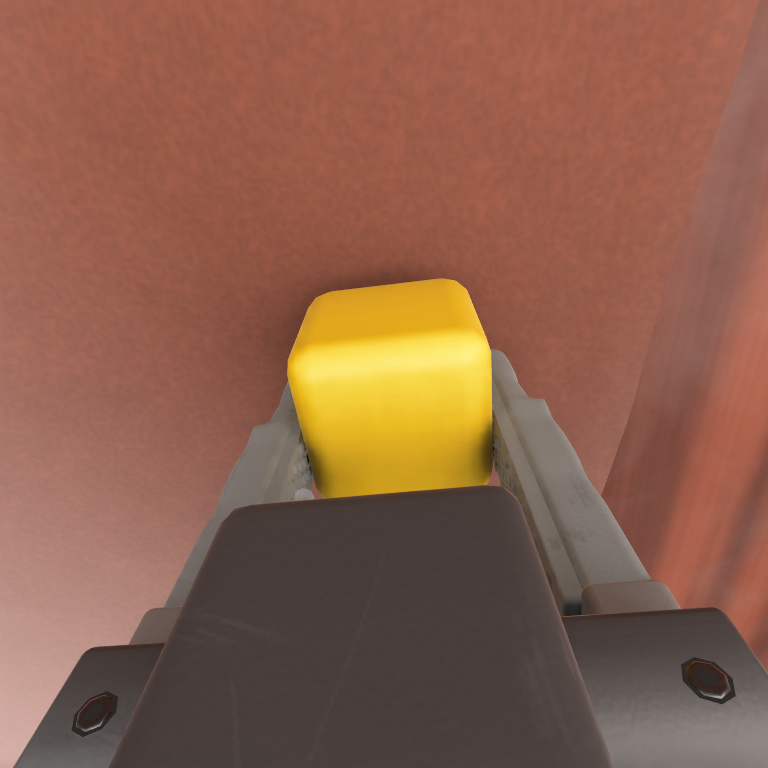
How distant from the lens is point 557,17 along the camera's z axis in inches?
5.14

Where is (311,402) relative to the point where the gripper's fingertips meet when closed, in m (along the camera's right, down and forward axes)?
(-0.022, 0.006, -0.054)

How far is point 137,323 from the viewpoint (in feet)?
0.565

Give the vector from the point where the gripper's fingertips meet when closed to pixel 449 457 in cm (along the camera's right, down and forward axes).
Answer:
(1.2, 2.0, -4.6)

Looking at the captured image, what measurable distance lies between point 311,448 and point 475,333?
0.164 ft

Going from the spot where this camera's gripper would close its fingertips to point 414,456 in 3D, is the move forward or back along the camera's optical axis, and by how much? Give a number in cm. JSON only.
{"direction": "back", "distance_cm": 4.6}

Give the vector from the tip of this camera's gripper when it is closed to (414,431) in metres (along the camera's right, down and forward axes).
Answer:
(0.002, 0.013, -0.050)

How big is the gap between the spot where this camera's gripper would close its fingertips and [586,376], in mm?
75

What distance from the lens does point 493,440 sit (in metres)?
0.127

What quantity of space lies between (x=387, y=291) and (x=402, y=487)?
2.17 inches

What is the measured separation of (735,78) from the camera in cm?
14.2

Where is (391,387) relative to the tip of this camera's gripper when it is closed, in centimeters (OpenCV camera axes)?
(-0.3, 0.2, -5.7)

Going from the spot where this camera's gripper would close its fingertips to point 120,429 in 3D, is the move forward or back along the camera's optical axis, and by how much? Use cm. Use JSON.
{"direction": "forward", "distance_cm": 2.7}

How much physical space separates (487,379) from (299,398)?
0.045m

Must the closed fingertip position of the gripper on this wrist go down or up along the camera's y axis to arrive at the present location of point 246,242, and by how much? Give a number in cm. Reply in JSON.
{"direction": "up", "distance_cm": 4.5}

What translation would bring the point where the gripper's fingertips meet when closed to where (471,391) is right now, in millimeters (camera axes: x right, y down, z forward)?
(15, 3, -56)

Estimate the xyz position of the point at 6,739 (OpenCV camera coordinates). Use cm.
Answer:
(-24.7, 23.2, 31.7)

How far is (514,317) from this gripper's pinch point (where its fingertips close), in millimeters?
48

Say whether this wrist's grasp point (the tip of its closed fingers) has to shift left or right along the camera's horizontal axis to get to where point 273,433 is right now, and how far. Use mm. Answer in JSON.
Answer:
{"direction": "left", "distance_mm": 34}

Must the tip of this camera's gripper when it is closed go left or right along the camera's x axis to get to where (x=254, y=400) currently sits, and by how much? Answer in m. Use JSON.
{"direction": "left", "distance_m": 0.056}
